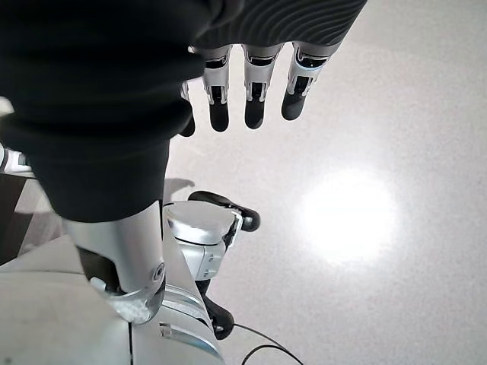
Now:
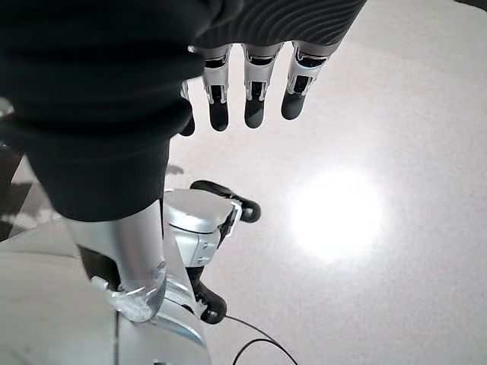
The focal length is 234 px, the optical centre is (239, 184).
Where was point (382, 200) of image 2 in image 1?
[385, 195]
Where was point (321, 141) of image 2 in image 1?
[316, 141]
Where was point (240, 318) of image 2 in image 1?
[248, 330]
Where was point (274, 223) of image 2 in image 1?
[275, 228]
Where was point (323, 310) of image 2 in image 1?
[335, 316]
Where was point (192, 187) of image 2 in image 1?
[190, 198]
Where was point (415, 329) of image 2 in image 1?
[434, 329]
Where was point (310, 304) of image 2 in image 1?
[320, 310]
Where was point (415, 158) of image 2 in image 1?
[415, 149]
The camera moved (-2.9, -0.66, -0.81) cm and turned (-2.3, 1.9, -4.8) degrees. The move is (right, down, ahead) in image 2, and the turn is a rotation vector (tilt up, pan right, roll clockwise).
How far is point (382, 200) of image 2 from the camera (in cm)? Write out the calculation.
In image 1: (385, 195)
Lens distortion: small
With the camera's turn undone = (385, 195) rotated by (2.3, -1.9, 4.8) degrees = (373, 197)
Shift in x = 373 - 382 = -9 px, too small to triangulate
Depth by eye ~ 61.7 cm
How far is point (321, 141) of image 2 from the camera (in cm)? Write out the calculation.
In image 1: (316, 141)
Lens distortion: small
With the camera's turn undone = (316, 141) rotated by (2.3, -1.9, 4.8) degrees = (312, 138)
Shift in x = 312 - 321 = -9 px, too small to triangulate
Depth by eye ~ 65.1 cm
